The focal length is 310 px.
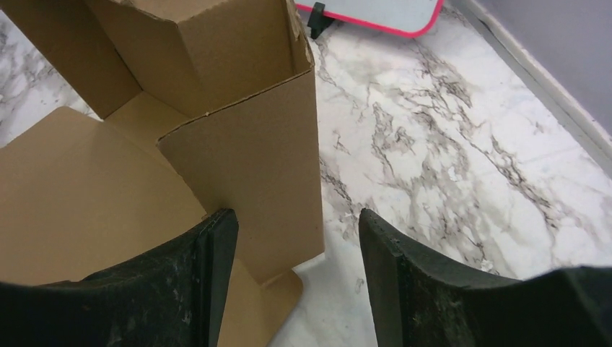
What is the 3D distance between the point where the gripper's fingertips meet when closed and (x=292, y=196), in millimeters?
15

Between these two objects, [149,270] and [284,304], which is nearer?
[149,270]

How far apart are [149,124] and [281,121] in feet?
0.96

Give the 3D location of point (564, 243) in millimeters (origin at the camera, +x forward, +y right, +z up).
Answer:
(255, 211, -56)

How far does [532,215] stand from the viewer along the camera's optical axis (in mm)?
269

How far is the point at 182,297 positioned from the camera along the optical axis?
0.09 metres

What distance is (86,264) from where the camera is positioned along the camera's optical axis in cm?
27.5

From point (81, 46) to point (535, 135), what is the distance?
1.515ft

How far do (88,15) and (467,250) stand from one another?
0.41 metres

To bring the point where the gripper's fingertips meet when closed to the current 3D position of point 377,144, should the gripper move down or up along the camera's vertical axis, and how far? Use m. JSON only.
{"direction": "up", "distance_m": 0.050}

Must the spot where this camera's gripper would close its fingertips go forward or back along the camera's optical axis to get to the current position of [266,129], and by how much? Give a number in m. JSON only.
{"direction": "back", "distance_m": 0.030}

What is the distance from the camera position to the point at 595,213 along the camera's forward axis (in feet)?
0.87

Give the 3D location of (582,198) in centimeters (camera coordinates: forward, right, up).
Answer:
(27.3, 24.2, -2.0)

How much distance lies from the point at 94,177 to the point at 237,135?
28.3 cm

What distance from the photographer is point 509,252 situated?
10.03 inches

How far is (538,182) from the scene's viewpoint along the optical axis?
28.3cm

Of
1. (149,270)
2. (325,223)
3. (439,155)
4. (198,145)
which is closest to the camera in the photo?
(149,270)

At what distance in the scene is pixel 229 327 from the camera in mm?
240

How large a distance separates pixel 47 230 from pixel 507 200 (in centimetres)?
42.8

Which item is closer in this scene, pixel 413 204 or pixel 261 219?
pixel 261 219

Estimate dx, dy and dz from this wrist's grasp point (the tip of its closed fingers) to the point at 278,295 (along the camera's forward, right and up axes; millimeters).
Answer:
(100, -18, -77)

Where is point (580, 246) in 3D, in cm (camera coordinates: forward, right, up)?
(25.3, 22.3, -5.8)

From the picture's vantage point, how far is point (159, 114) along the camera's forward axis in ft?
1.18

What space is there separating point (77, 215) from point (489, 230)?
38.0 centimetres

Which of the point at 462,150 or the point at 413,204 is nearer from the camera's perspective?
the point at 413,204

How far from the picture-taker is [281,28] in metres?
0.15

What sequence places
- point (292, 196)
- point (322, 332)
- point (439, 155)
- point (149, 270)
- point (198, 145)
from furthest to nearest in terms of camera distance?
point (439, 155), point (322, 332), point (292, 196), point (198, 145), point (149, 270)
